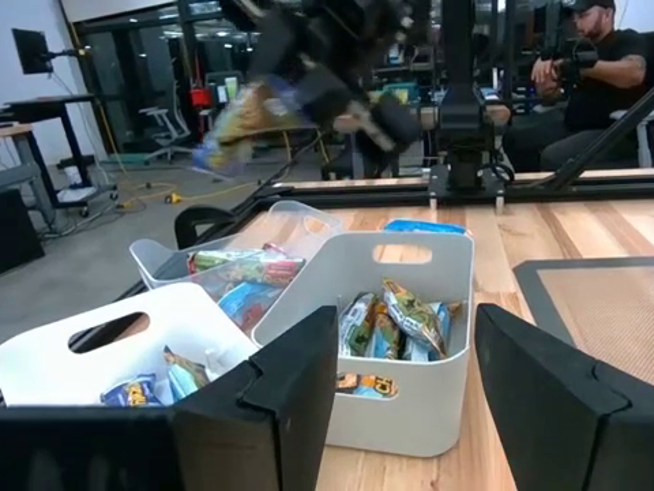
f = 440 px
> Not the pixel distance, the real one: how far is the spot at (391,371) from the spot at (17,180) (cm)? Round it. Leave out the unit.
385
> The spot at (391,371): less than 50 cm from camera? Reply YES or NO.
YES.
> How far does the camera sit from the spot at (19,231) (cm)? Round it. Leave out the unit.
310
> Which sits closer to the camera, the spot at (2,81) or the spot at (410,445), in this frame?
spot at (410,445)
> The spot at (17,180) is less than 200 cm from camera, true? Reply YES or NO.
NO.
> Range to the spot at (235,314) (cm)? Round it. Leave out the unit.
44
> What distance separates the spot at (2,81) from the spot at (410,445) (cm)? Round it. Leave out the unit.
474
